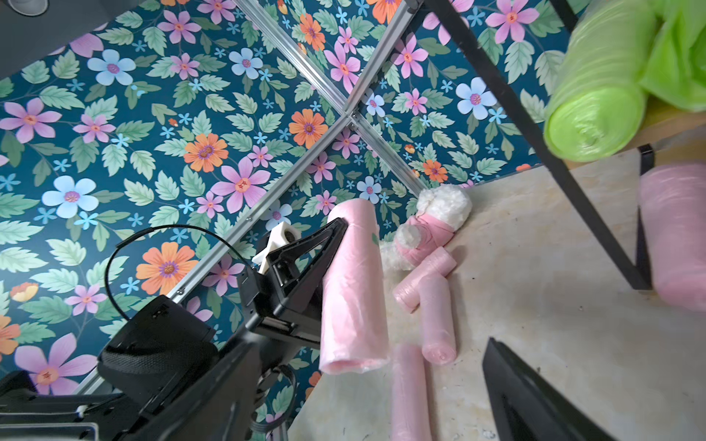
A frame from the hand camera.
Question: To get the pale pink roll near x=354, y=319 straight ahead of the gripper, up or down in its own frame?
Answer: Move the gripper down.

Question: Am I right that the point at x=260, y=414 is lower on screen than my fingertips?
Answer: Yes.

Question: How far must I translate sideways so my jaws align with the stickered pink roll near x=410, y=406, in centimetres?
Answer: I'd say 5.6 cm right.

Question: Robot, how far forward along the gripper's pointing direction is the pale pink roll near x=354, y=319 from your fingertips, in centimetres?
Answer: It's 5.6 cm.

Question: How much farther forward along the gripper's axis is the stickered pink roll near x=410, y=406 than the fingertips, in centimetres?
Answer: Around 11.7 cm to go.

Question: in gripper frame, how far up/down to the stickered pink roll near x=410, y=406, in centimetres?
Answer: It's 25.4 cm down.

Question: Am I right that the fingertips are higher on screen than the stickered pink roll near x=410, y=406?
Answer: Yes.

